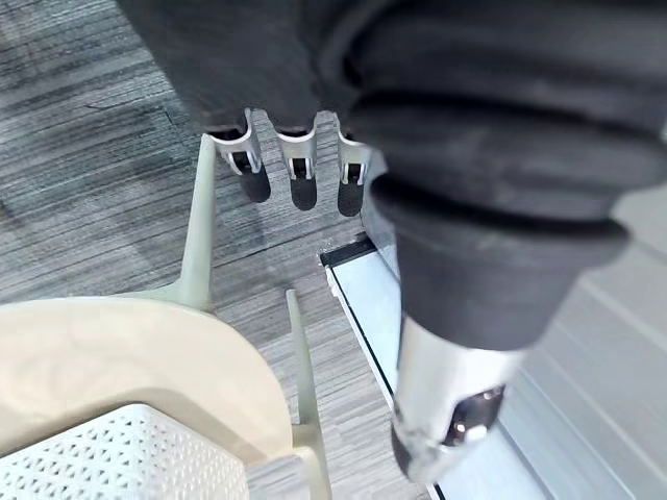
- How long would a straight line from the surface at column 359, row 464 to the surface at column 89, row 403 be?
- Somewhere around 59.9 in.
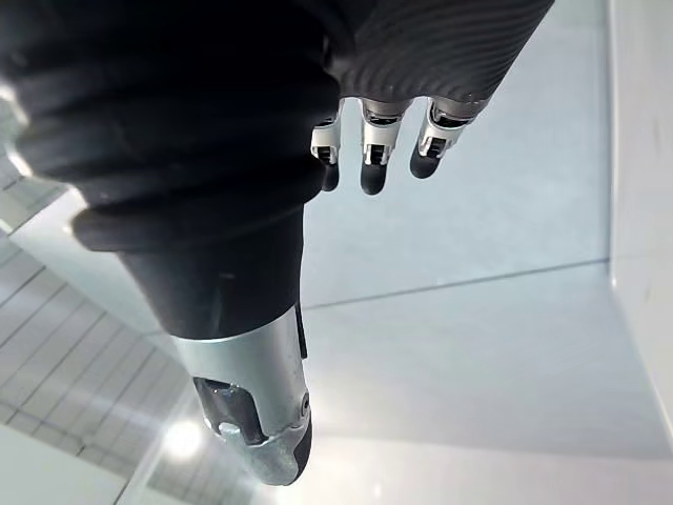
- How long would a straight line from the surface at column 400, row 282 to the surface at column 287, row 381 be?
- Somewhere around 28.6 in.
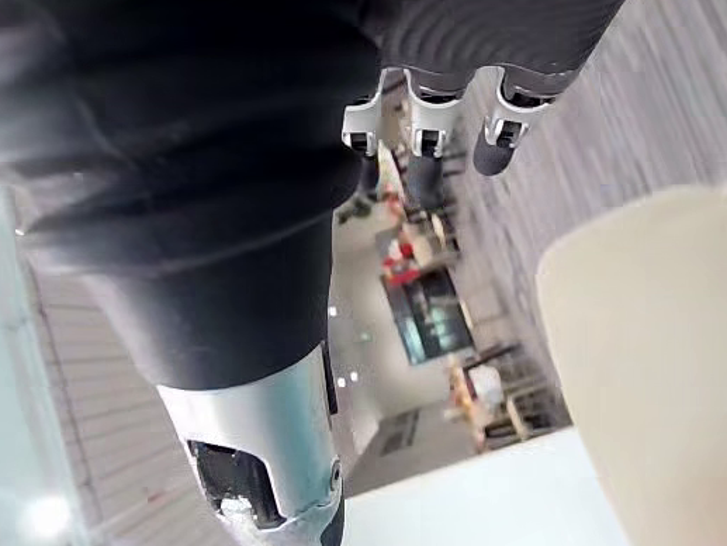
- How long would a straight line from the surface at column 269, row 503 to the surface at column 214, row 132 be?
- Somewhere around 2.3 in.
